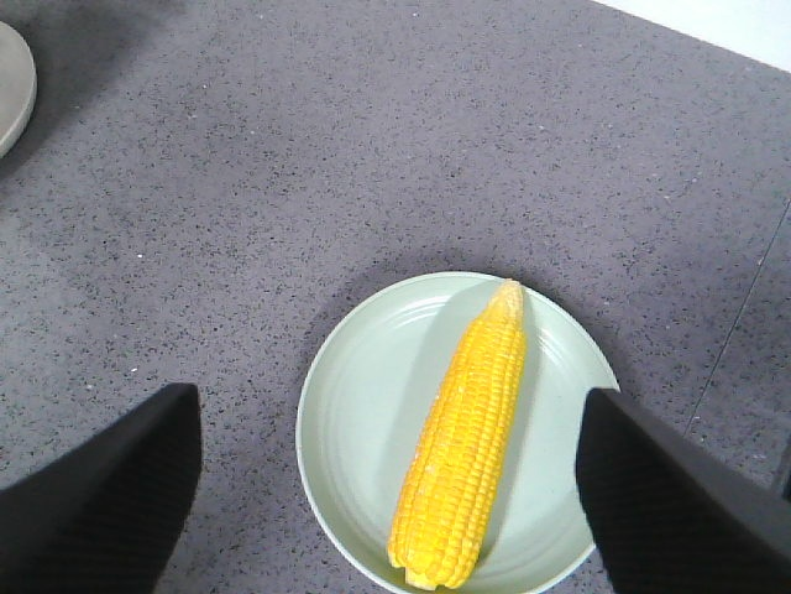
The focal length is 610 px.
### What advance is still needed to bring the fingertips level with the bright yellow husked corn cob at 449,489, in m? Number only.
0.165

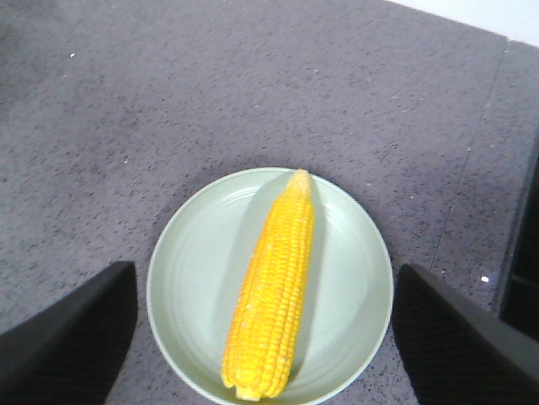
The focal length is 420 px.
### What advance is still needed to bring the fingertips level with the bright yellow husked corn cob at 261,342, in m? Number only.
0.132

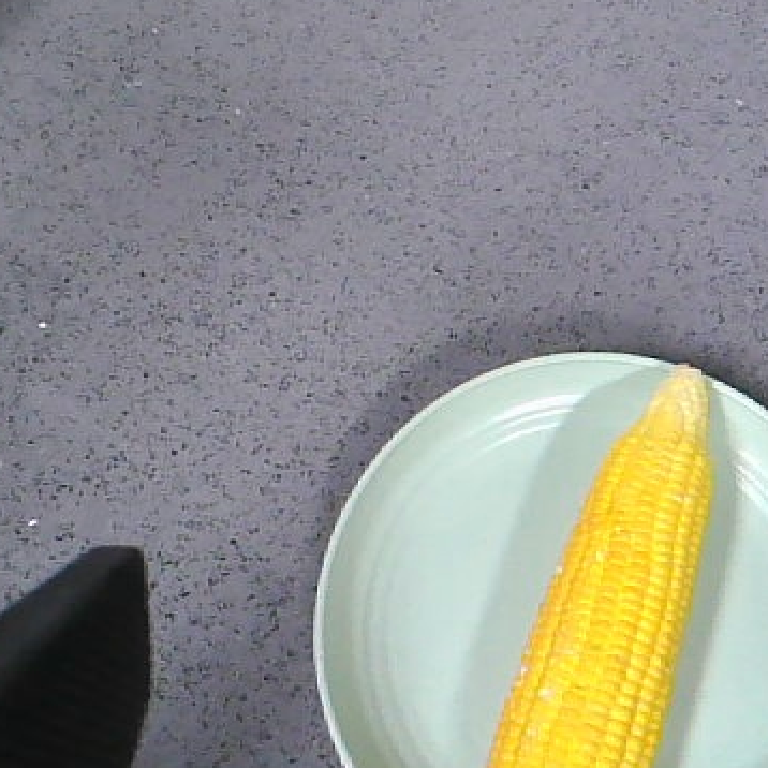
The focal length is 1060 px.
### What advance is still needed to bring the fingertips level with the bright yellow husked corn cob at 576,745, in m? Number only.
0.162

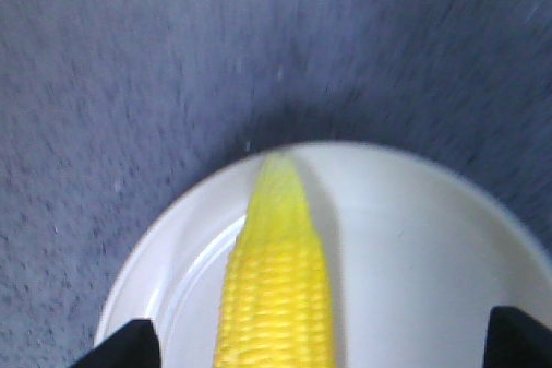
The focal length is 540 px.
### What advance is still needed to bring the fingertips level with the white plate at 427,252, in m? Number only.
0.091

